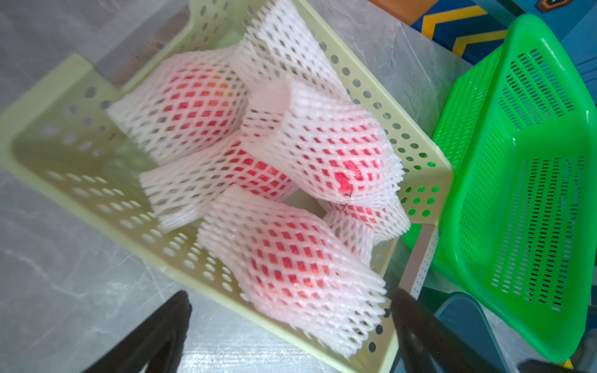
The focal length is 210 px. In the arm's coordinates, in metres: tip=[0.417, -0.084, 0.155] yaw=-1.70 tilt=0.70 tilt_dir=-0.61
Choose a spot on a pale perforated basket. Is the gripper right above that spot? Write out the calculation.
Pale perforated basket: pixel (67, 150)
Going straight down, the gripper lands at: (269, 277)
Gap right in the image ~ -0.127 m
Gap up in the image ~ 0.076 m
Image right, in the arm's axes = (cos(yaw), sin(yaw)) = (cos(-1.70), sin(-1.70)) = (-0.129, -0.992)
Image up, in the arm's axes = (-sin(yaw), cos(yaw)) = (0.992, -0.129)
Move = gap right * image right + gap up * image up = -0.127 * (-0.129, -0.992) + 0.076 * (0.992, -0.129) = (0.092, 0.116) m
Goal = tip + move = (0.417, -0.084) + (0.092, 0.116) = (0.509, 0.032) m
Length of the move = sqrt(0.092**2 + 0.116**2) = 0.148 m
Lined up (within 0.02 m)? 0.148 >= 0.02, so no
